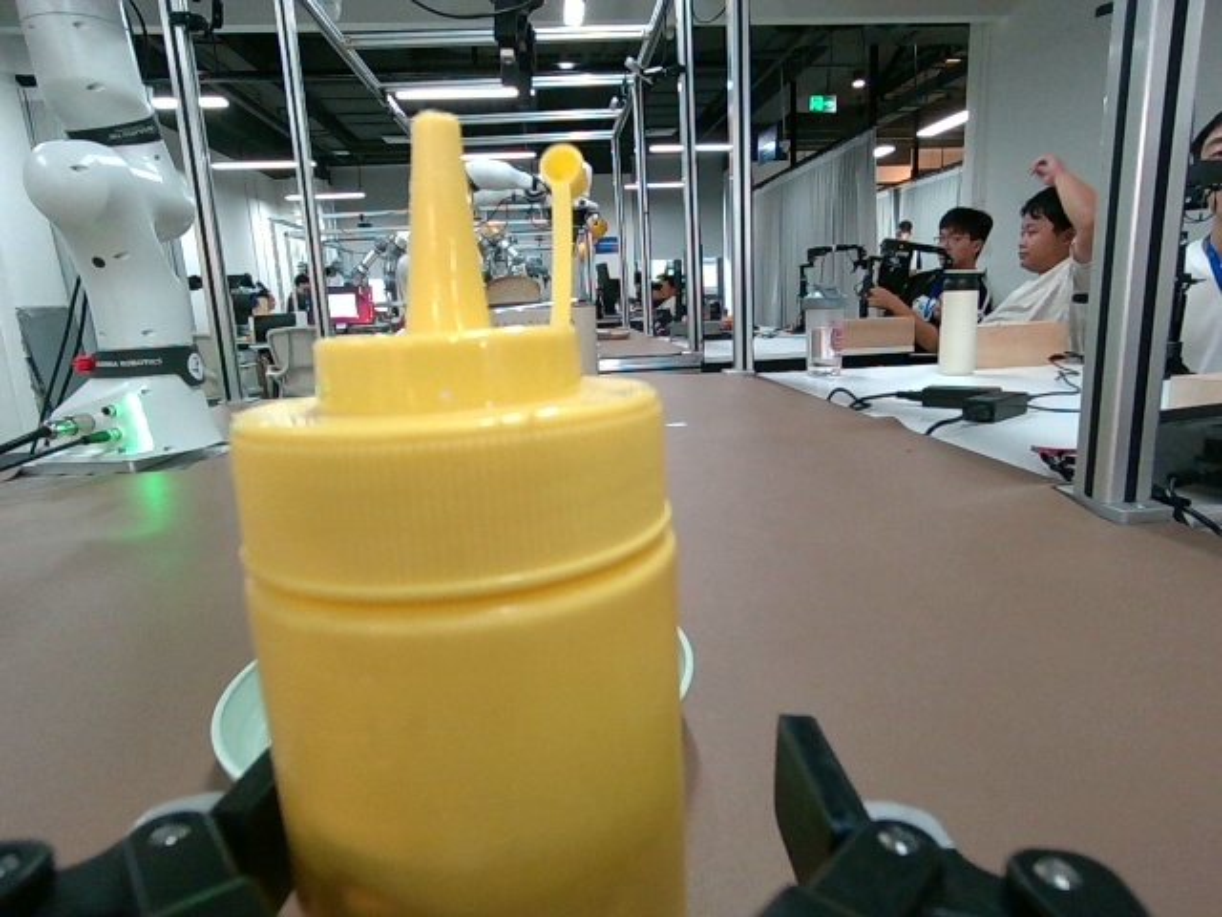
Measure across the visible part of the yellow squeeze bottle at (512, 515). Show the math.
True span ≈ 5.7 cm
Opposite edges: (244, 527), (667, 509)
Span in pixels = √((667 − 244)² + (527 − 509)²) = 423 px
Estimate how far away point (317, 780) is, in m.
0.099
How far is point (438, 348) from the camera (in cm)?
9.0
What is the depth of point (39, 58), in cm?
76.8
